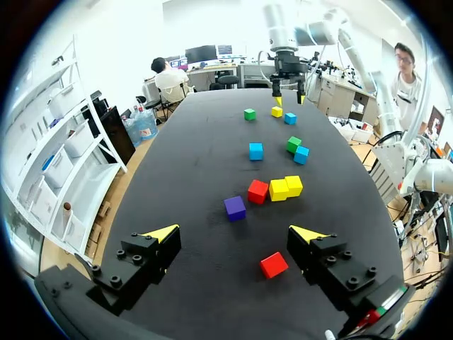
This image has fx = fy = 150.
Please work out how wide the purple cube at (x=235, y=205) is. [cm]
Around 3.1 centimeters, I'd say.
which is nearer, the red cube at (x=258, y=188) or the end blue cube at (x=290, y=117)
Pretty sure it's the red cube.
